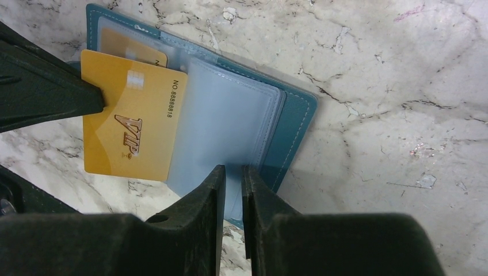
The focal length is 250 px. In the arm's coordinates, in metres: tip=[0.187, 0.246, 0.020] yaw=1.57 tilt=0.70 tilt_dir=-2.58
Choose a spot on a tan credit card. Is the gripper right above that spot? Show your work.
Tan credit card: pixel (129, 132)
Going straight down, the gripper lands at: (235, 169)
Error right in the image ≈ -0.065 m
Error up in the image ≈ 0.020 m
Image right, in the arm's axes = (cos(yaw), sin(yaw)) = (cos(1.57), sin(1.57)) = (0.001, 1.000)
Image up, in the arm's axes = (-sin(yaw), cos(yaw)) = (-1.000, 0.001)
Move = error right × image right + error up × image up = -0.065 × (0.001, 1.000) + 0.020 × (-1.000, 0.001) = (-0.020, -0.065) m
Target = tip + move = (0.187, 0.246) + (-0.020, -0.065) = (0.167, 0.181) m
Distance to move = √((-0.020)² + (-0.065)²) = 0.068 m
Lined up (within 0.02 m)? 0.068 ≥ 0.02, so no
